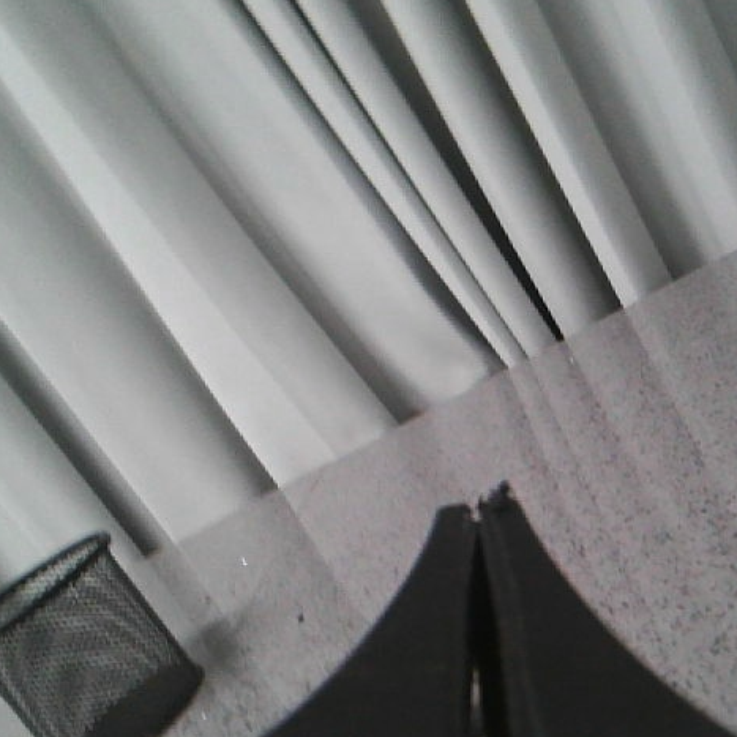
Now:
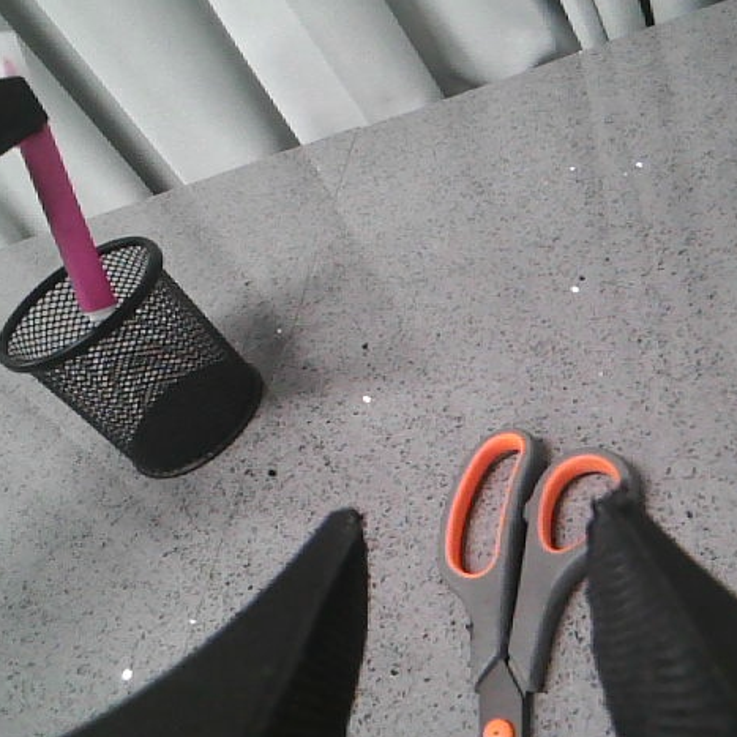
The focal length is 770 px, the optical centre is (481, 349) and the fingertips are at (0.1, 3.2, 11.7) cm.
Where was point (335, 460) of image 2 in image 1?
[255, 721]
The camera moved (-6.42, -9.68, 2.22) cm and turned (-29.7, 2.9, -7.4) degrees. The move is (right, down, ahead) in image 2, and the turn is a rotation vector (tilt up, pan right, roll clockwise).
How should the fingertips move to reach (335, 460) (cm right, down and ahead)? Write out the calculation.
In image 1: (255, 721)
Lens distortion: small
Without the rotation = (255, 721) rotated by (29.7, -2.9, 7.4) degrees = (216, 268)
Parallax in y = 268 - 460 = -192 px
Pixels from centre = 268 - 349 = -81 px
Depth = (focal length · move down - pixels from centre · move ahead) / parallax = (770 · (-9.68) - (-81) · 2.22) / (-192) = (-7453.6 - (-179.82)) / (-192) = -7273.78 / (-192) = 37.9 cm
Right of the camera = (x - centre x) · depth / focal length = (335 - 481) · 37.9 / 770 = -7.2 cm
Down from the camera = (y - centre y) · depth / focal length = (460 - 349) · 37.9 / 770 = 5.5 cm
From the fingertips = (right, down, depth) - fingertips = (-7.2, 5.5, 37.9) - (0.1, 3.2, 11.7) = (-7.3, 2.3, 26.2) cm
Would the fingertips close on that exact spot? no
